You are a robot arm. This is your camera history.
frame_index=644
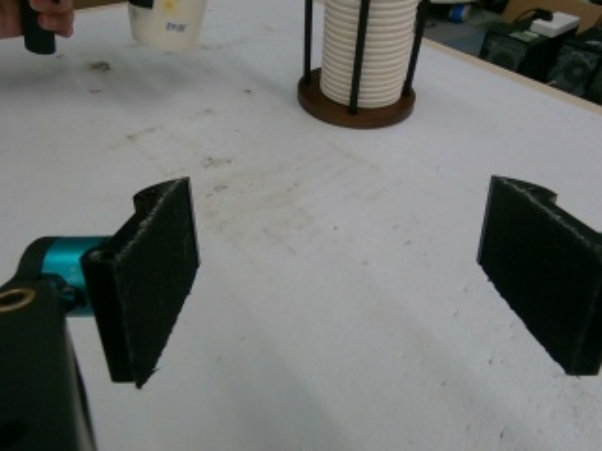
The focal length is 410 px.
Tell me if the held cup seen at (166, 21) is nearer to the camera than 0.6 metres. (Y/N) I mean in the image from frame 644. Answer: Y.
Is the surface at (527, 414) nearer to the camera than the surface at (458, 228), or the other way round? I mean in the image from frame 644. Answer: The surface at (527, 414).
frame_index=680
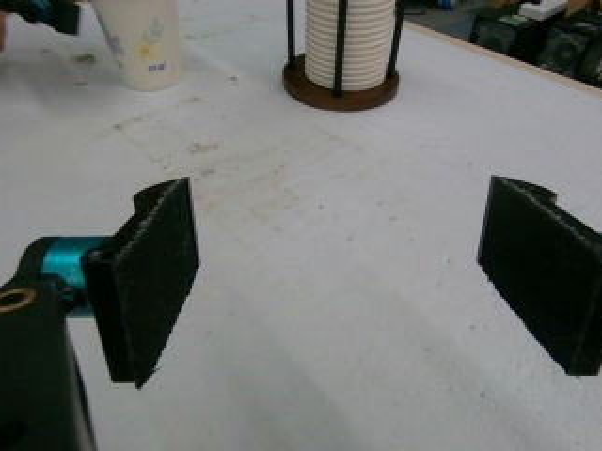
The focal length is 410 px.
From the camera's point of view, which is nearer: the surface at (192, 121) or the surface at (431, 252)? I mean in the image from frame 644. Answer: The surface at (431, 252).
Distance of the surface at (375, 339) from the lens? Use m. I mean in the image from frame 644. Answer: 0.198 metres.
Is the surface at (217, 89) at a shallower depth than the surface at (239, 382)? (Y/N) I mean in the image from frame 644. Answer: N.
